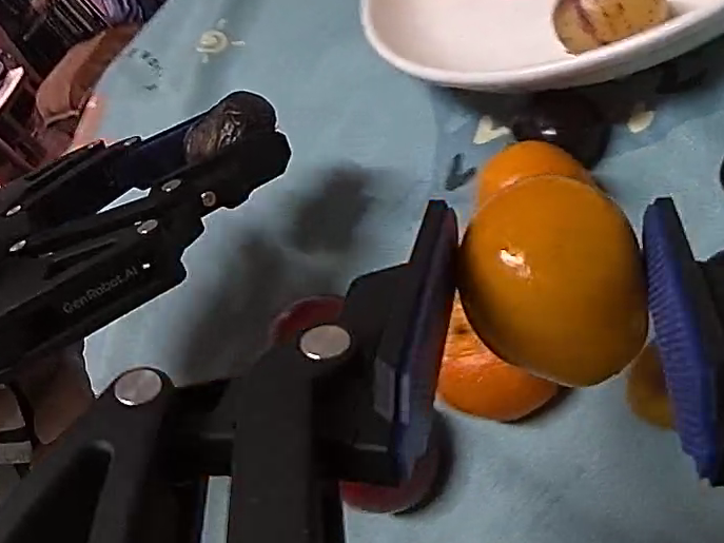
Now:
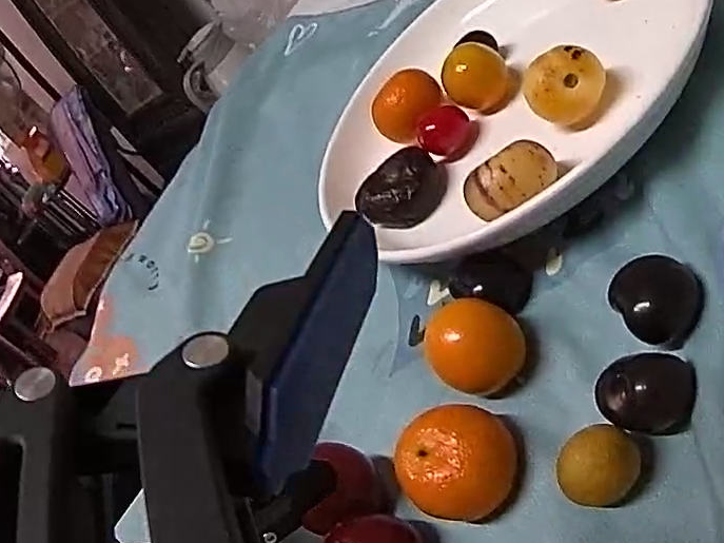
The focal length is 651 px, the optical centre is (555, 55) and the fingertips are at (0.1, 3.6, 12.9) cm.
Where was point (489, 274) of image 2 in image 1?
[566, 118]
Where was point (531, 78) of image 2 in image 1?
out of view
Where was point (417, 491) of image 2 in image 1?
[446, 378]
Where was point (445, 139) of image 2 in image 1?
out of view
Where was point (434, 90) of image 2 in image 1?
out of view
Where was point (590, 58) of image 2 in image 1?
out of view
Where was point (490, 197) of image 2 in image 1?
[589, 23]
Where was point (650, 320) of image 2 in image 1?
out of view
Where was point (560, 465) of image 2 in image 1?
[631, 371]
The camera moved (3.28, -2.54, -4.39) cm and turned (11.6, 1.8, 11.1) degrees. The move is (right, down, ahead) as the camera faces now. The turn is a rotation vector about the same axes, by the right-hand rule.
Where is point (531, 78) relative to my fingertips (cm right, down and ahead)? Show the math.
Match in image 1: out of view, so can't triangulate
Depth by eye ~ 30.6 cm
Right of the camera = (x - centre x) * depth / focal length = (531 - 555) * 30.6 / 651 = -1.1 cm
Down from the camera = (y - centre y) * depth / focal length = (78 - 55) * 30.6 / 651 = 1.1 cm
Offset = (right, down, depth) - fingertips = (-1.1, 1.1, 30.6) - (0.1, 3.6, 12.9) = (-1.2, -2.5, 17.7) cm
Between the fingers? no
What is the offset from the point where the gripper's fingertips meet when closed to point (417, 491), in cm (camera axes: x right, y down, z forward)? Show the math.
Match in image 1: (446, 378)
Lens distortion: too large to triangulate
Depth by eye ~ 18.2 cm
Right of the camera ~ -4.7 cm
Down from the camera ~ 14.9 cm
Offset = (right, down, depth) - fingertips = (-4.7, 14.9, 18.2) - (0.1, 3.6, 12.9) = (-4.8, 11.3, 5.3) cm
Between the fingers? no
